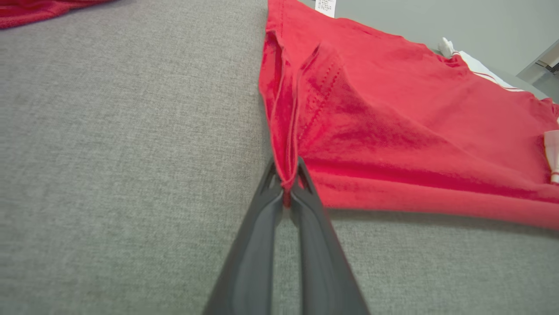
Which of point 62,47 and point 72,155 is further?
point 62,47

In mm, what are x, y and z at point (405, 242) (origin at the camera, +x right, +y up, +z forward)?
(77, -56, 128)

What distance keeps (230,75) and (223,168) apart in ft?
0.256

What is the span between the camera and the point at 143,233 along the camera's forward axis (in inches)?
3.86

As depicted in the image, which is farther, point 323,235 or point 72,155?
point 72,155

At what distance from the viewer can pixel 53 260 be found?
0.085 meters

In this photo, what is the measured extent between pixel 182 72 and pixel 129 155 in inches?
2.81

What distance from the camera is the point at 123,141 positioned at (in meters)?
0.115

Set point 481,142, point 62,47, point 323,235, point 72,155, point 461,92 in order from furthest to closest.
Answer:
1. point 461,92
2. point 481,142
3. point 62,47
4. point 72,155
5. point 323,235

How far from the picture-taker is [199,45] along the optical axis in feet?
0.567

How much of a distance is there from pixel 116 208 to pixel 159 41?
0.131 meters

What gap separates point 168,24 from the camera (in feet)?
0.589

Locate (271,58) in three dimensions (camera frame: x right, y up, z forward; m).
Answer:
(-0.006, 0.077, 0.177)

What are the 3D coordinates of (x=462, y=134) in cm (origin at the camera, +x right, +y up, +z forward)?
(17.4, 1.5, 19.7)

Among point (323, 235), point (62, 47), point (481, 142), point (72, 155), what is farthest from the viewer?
point (481, 142)

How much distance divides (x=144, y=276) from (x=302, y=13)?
0.882ft

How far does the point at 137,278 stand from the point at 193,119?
0.087 m

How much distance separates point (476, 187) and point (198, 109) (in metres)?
0.200

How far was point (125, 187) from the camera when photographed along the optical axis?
105 millimetres

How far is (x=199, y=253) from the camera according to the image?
3.94 inches

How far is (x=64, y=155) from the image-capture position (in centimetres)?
10.4

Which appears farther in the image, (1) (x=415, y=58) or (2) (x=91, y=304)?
(1) (x=415, y=58)

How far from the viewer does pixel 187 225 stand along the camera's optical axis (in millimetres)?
104
